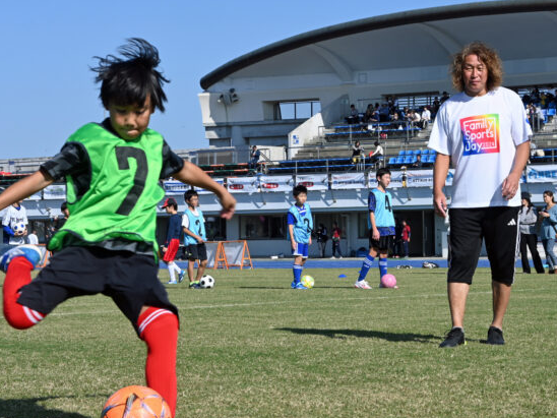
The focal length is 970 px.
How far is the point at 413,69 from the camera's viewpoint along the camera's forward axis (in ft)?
187

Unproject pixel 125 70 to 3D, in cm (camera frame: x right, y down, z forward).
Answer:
(-68, -61, 435)

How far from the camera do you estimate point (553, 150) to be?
140 feet

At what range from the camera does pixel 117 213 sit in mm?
4406

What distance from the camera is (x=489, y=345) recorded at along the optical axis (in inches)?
294

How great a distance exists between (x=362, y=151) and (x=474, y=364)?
42.7 m

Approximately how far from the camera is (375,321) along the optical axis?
9.94m

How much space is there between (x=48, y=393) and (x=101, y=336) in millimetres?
3130

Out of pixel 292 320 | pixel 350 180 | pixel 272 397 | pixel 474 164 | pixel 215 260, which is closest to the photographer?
pixel 272 397

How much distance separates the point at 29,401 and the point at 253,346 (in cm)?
267

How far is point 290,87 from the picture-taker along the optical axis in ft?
201

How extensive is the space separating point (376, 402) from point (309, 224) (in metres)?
14.6

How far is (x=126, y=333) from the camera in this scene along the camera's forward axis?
891 cm

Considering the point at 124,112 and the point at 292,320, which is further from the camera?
the point at 292,320

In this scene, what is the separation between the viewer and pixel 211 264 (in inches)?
1509

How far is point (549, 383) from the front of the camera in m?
5.53

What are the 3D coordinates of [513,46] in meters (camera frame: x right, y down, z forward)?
(13.23, -9.16, 53.98)

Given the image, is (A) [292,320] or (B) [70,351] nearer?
(B) [70,351]

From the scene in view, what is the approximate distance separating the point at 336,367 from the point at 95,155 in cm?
266

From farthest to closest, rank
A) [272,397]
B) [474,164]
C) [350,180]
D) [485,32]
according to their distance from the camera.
[485,32] → [350,180] → [474,164] → [272,397]

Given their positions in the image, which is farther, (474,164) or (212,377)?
(474,164)

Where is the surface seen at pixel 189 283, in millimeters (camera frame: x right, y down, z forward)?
(-1952, 1632, 21506)

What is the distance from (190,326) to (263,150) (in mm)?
42963
